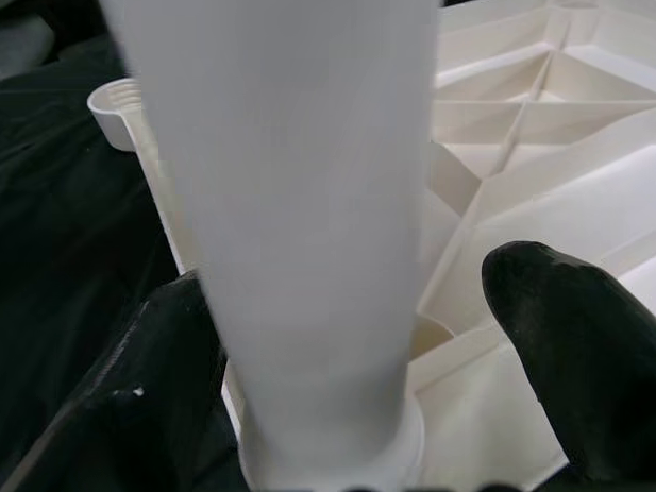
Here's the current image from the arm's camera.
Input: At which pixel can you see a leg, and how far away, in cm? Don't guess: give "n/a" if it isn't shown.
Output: (x=296, y=203), 5.4 centimeters
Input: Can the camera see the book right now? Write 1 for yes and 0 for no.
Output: 0
